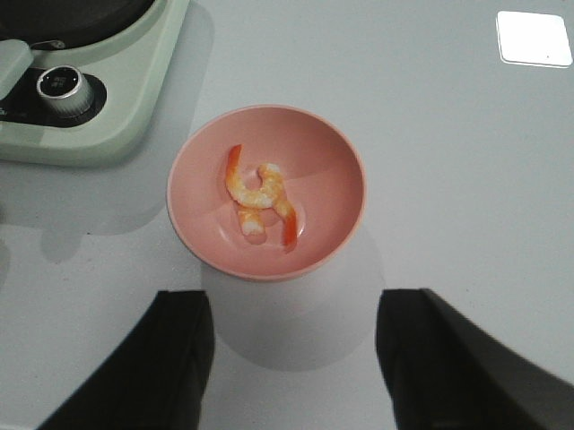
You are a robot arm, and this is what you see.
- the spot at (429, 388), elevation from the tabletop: 231 millimetres.
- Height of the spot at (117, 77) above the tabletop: 62 millimetres.
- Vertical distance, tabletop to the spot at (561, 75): 0 millimetres.
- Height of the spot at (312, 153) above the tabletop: 36 millimetres.
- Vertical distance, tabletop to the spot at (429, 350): 224 millimetres.
